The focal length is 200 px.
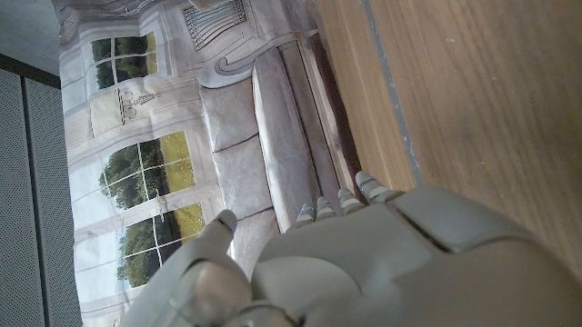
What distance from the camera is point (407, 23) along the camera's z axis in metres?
0.190

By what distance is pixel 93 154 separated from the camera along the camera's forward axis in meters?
0.589

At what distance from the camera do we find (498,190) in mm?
138

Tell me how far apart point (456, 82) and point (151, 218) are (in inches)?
25.42

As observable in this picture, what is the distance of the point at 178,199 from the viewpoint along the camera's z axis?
0.544 m

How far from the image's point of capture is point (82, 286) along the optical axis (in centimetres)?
56.4

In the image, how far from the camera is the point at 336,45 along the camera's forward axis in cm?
45.0

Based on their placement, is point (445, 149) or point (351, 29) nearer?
point (445, 149)

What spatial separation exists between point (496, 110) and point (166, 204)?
62.1 cm

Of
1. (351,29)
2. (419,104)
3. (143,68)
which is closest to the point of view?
(419,104)

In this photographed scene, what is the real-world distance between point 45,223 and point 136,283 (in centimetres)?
94.2

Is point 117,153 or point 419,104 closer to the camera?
point 419,104

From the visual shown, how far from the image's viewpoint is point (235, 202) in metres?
0.545

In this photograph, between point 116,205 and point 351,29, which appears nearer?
point 351,29

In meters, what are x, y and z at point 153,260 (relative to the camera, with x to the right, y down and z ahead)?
(-0.344, 0.217, 0.522)

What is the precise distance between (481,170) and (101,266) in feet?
2.650

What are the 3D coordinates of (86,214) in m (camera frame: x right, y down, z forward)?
(-0.578, 0.123, 0.586)

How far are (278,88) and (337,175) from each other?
26.1 cm

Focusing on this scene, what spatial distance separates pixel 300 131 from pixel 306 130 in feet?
0.054

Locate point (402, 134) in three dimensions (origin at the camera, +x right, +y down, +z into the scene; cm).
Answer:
(14.3, -3.8, 25.1)

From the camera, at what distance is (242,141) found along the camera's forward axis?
1.848 feet

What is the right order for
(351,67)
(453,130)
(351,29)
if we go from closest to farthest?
(453,130) → (351,29) → (351,67)

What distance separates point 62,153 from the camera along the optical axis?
43.94 inches
